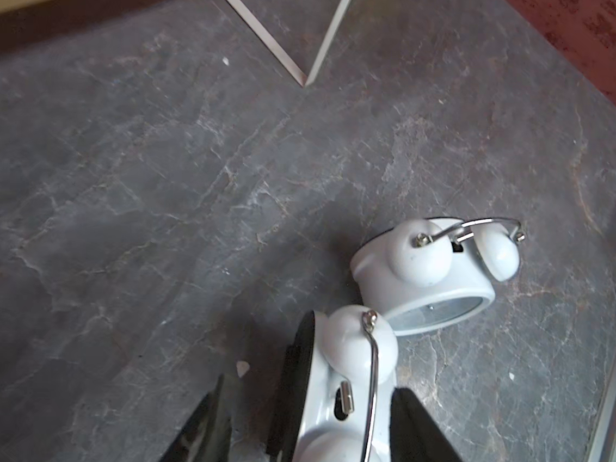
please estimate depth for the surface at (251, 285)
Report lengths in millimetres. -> Roughly 262 millimetres from the viewpoint.
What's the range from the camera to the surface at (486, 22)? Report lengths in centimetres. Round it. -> I'd estimate 49 centimetres.
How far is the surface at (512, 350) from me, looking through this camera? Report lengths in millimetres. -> I'd say 314 millimetres.
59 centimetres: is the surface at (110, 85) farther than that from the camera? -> No
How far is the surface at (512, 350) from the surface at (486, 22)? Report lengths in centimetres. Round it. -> I get 41 centimetres.
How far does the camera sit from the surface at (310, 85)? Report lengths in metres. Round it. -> It's 0.35 metres away.
